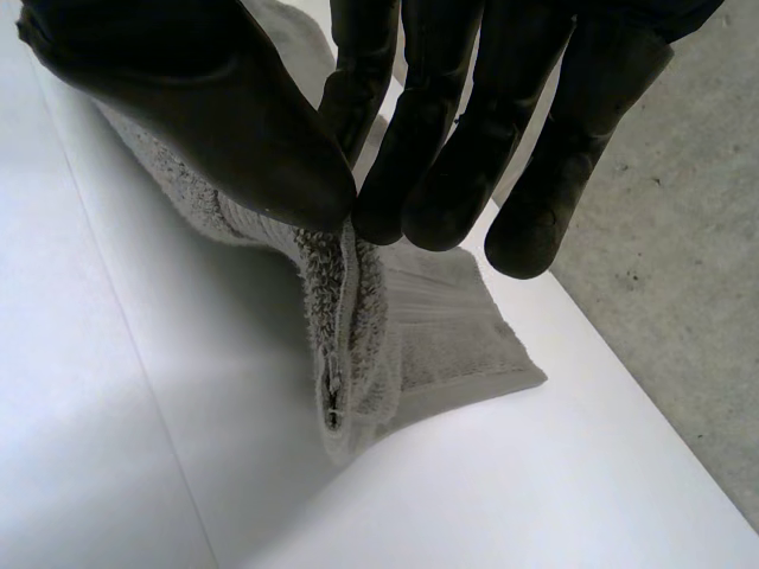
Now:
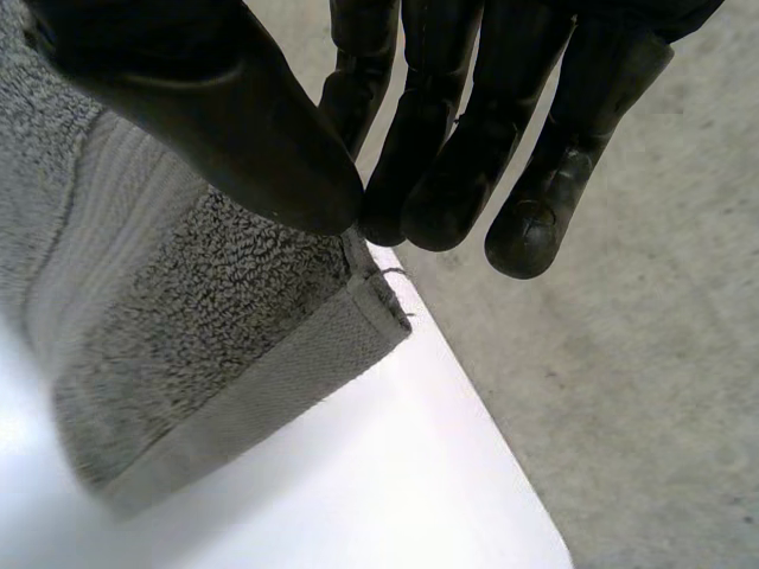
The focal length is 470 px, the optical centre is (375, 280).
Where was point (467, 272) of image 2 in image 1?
[653, 292]
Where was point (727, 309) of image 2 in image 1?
out of view
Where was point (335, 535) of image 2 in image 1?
out of view
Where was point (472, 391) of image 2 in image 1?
[675, 435]
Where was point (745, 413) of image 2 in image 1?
out of view
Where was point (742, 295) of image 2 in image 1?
out of view
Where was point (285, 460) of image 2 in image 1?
[523, 536]
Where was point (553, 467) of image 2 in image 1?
out of view
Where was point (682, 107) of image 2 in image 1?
out of view
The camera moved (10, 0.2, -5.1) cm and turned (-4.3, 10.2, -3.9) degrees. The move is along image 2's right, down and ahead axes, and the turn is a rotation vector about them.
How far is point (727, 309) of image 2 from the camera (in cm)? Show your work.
Same point in image 1: out of view, so can't triangulate
Depth ≈ 50.5 cm
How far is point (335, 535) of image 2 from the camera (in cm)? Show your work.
Same point in image 1: out of view, so can't triangulate
Depth ≈ 36.4 cm
